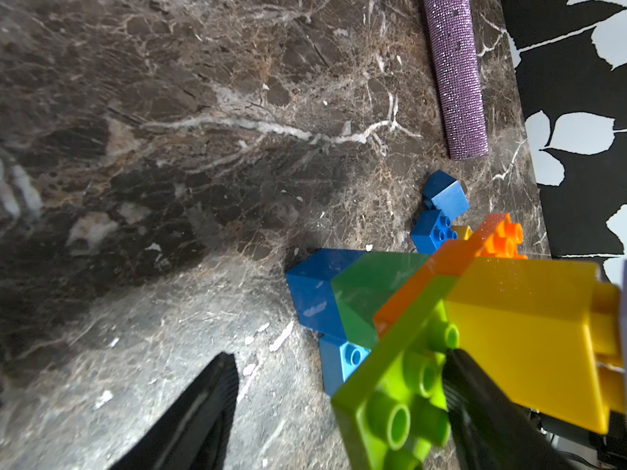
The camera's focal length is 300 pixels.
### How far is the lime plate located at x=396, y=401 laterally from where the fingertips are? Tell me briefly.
Around 15 millimetres right.

